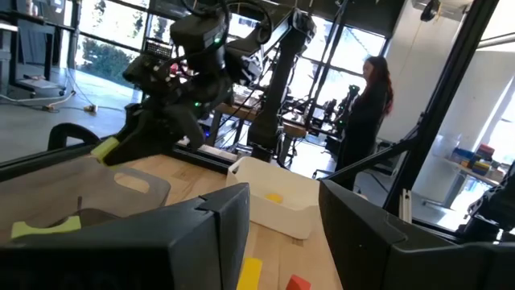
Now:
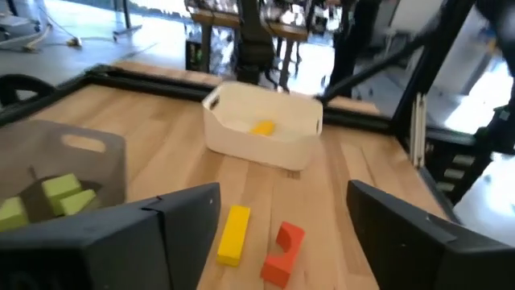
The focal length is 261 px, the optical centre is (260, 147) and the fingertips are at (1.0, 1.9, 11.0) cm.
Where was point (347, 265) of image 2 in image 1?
out of view
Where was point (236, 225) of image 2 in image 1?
[251, 273]
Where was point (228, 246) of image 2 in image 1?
[244, 288]
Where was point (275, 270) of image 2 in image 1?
out of view
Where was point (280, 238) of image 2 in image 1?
[290, 287]
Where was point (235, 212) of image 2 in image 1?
[249, 262]
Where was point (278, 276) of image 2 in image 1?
out of view
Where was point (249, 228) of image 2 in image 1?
[260, 279]
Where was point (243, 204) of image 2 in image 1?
[256, 257]
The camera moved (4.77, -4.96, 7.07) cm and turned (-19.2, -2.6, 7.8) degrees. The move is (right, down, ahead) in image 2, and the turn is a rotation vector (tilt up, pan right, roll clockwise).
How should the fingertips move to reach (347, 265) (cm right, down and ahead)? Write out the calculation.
In image 1: out of view, so can't triangulate
Depth by eye ≈ 30.5 cm
Right of the camera ≈ 10.3 cm
Down from the camera ≈ 13.9 cm
From the fingertips = (right, down, depth) − fingertips = (10.3, 13.9, 30.5) − (1.0, 1.9, 11.0) = (9.3, 12.0, 19.5) cm
Between the fingers? no
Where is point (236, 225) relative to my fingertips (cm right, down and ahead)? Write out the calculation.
In image 1: (251, 273)
Lens distortion: small
Corrected for the turn = (251, 273) rotated by (19.2, 2.6, -7.8) degrees = (273, 177)
Shift in y = 177 − 225 = -48 px
Pixels from centre = 177 − 147 = 30 px
Depth = (focal length × move down − pixels from centre × move ahead) / shift = (261 × (-4.96) − 30 × 7.07) / (-48) = (-1294.56 − 212.1) / (-48) = -1506.66 / (-48) = 31.4 cm
Right of the camera = (x − centre x) × depth / focal length = (236 − 260) × 31.4 / 261 = -2.9 cm
Down from the camera = (y − centre y) × depth / focal length = (225 − 147) × 31.4 / 261 = 9.4 cm
From the fingertips = (right, down, depth) − fingertips = (-2.9, 9.4, 31.4) − (1.0, 1.9, 11.0) = (-3.9, 7.5, 20.4) cm
Between the fingers? no
